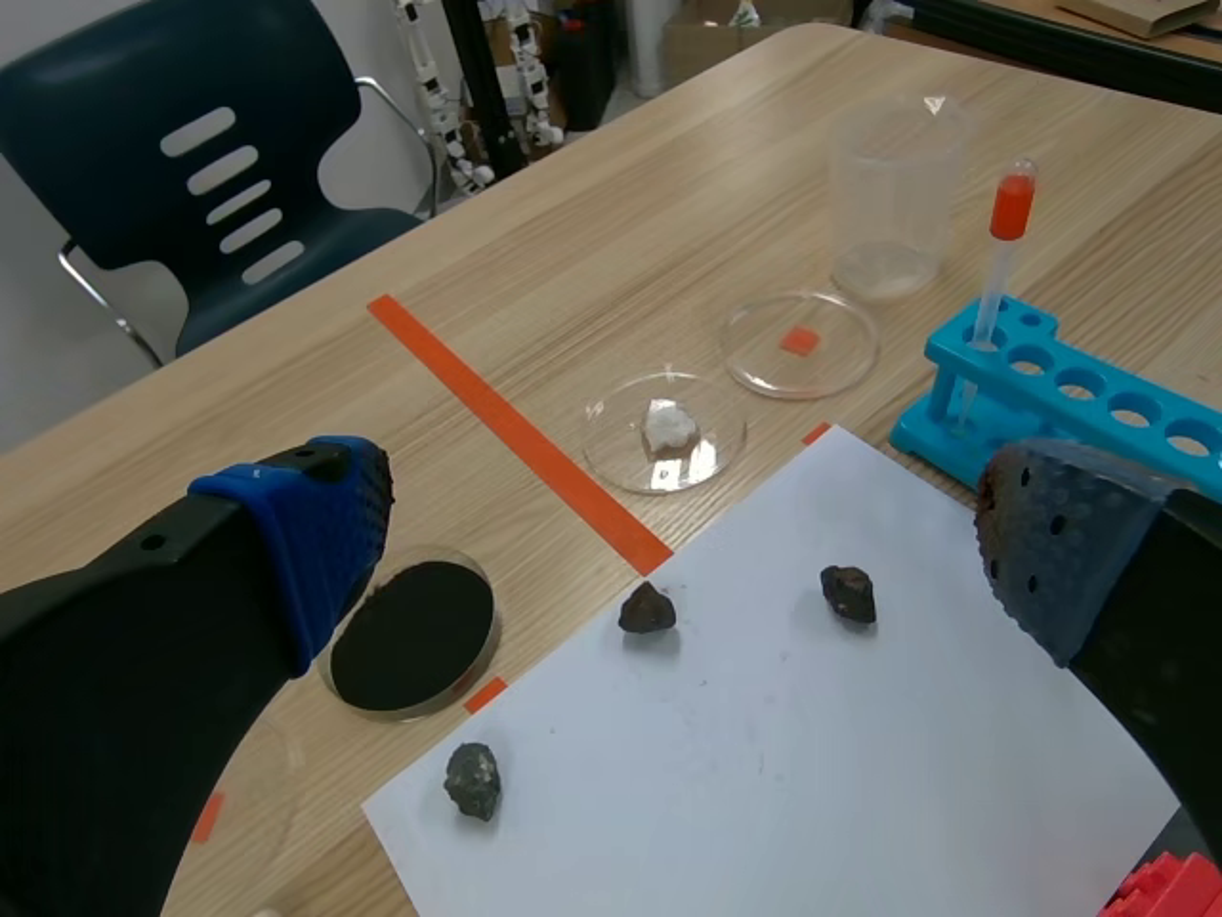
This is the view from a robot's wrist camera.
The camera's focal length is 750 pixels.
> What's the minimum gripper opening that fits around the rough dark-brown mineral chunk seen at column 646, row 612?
Best guess: 23 millimeters.
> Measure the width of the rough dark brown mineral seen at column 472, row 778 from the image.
About 21 millimeters.
